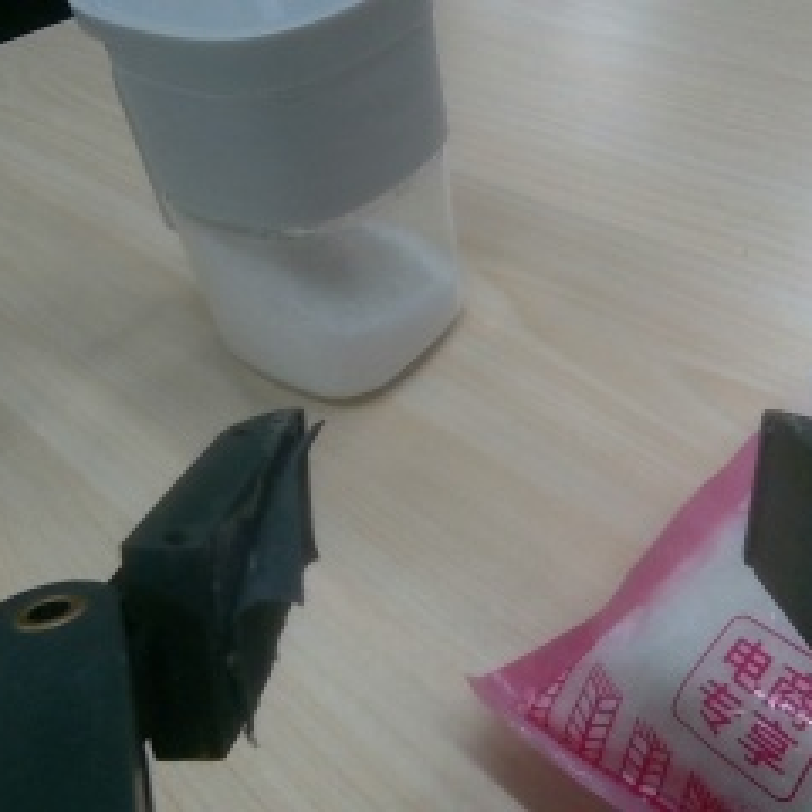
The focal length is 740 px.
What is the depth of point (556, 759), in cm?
14.3
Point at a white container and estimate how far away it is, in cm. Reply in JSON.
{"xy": [282, 96], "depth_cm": 16.4}
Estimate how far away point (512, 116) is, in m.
0.36
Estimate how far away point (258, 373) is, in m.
0.25
